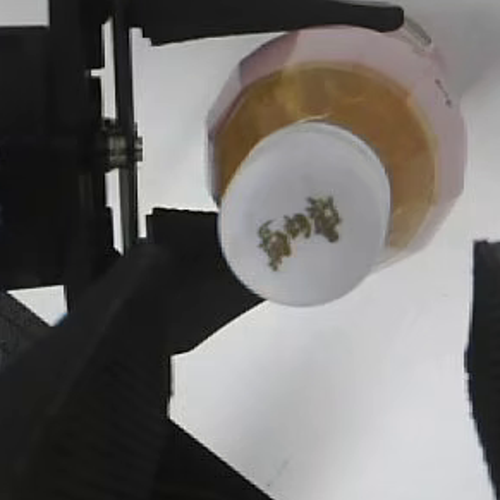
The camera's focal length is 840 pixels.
> Considering the location of the white cap at 303,217, what displacement along the camera's left/right, up/down and forward/back would the bottle at 334,128 need to reach it?
0.2 inches to the left / 0.7 inches down / 0.5 inches back
> Is the white cap at 303,217 more than 0.6 inches in width?
yes
